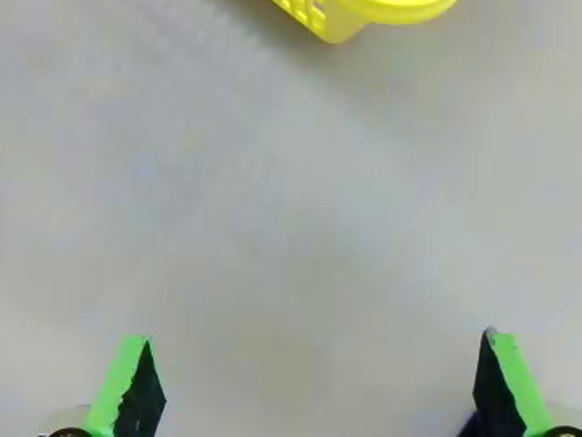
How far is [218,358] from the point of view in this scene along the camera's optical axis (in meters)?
0.355

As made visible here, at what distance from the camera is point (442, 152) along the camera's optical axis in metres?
0.356

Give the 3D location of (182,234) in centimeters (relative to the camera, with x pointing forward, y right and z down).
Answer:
(35.3, -6.6, 1.0)

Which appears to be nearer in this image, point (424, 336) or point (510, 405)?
point (510, 405)

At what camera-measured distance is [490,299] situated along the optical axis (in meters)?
0.359

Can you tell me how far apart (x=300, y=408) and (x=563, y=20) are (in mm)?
314

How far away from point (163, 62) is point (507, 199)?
236mm

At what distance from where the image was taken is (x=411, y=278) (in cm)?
35.7

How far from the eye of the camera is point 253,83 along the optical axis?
13.86 inches

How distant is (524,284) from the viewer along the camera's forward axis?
36.0 centimetres

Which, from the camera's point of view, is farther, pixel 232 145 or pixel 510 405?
pixel 232 145

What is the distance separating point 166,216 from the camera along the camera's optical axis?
0.353 metres

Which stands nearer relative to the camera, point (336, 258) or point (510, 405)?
point (510, 405)

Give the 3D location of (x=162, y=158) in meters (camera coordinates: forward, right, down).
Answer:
(0.352, -0.079, -0.036)

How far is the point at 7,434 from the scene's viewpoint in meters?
0.353

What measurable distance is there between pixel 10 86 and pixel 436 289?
0.306 m

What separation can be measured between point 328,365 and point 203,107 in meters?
0.177

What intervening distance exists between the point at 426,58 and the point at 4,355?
0.339 metres

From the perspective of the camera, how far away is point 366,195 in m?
0.355

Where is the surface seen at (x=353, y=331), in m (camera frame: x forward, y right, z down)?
(0.357, 0.039, 0.071)

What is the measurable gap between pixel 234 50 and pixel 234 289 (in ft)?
0.484
